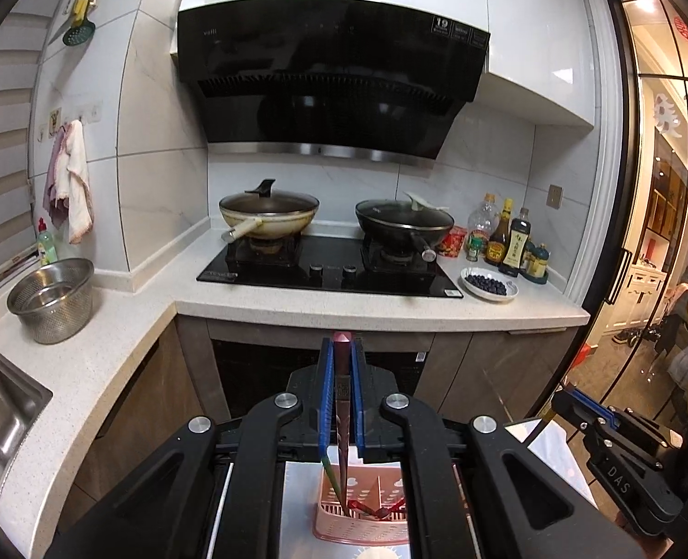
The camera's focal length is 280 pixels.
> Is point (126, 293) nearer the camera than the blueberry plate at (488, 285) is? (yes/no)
Yes
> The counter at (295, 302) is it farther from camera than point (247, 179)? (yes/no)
No
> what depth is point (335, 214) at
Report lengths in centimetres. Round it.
113 cm
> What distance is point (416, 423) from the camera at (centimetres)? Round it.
7 cm
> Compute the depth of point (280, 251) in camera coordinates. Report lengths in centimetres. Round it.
89 cm
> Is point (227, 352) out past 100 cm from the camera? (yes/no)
No
